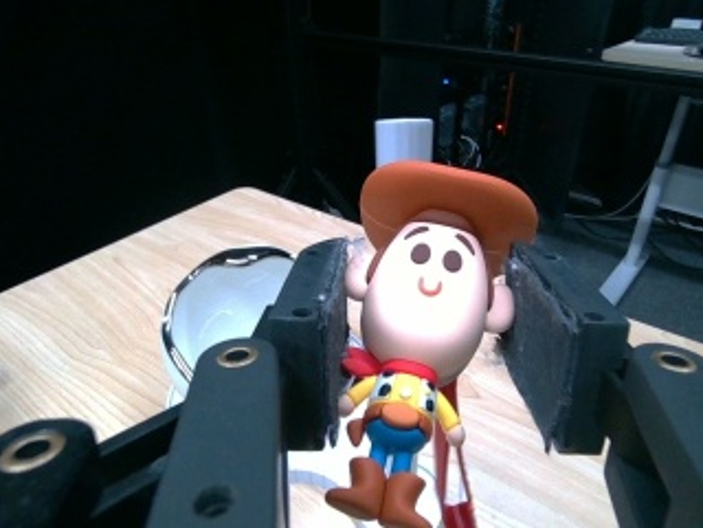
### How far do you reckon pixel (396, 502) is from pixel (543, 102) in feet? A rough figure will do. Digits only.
6

